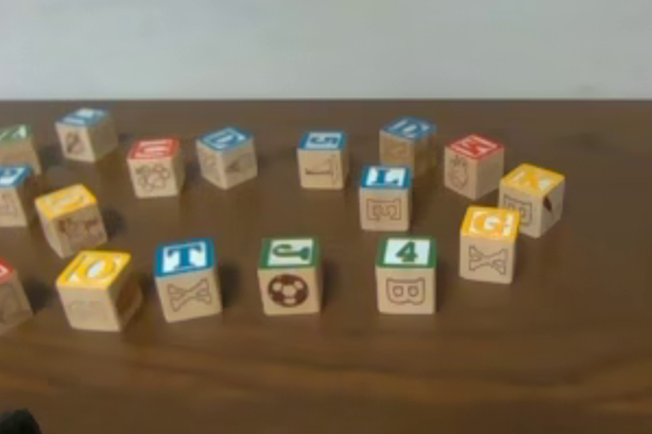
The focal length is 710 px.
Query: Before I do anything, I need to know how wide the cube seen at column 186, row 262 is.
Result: around 1.2 in
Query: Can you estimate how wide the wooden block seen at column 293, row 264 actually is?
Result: around 1.2 in
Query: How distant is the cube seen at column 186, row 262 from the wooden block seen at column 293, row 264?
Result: around 2.2 in
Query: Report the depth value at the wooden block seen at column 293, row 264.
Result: around 14.4 in
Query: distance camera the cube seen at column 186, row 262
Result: around 14.6 in
